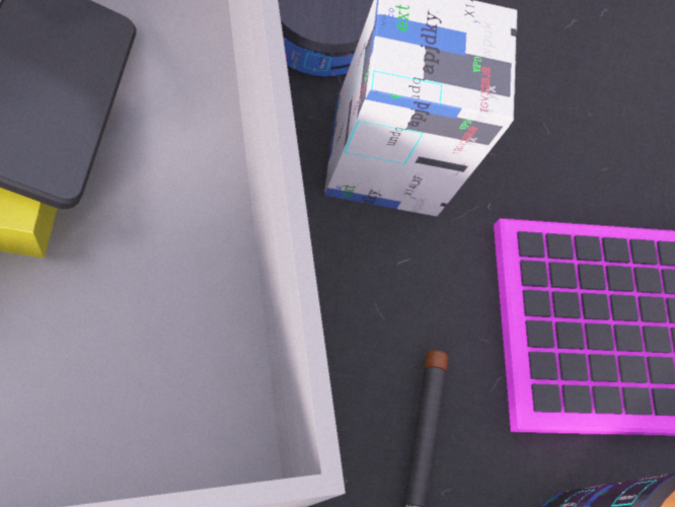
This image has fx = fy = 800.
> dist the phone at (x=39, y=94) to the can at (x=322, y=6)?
18.3 cm
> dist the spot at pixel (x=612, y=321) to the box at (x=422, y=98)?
20.1 cm
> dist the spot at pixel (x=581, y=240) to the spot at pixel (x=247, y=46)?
23.7 cm
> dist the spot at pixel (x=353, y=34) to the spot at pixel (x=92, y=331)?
23.9 cm
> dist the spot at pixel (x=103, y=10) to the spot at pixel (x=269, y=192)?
18.4 cm
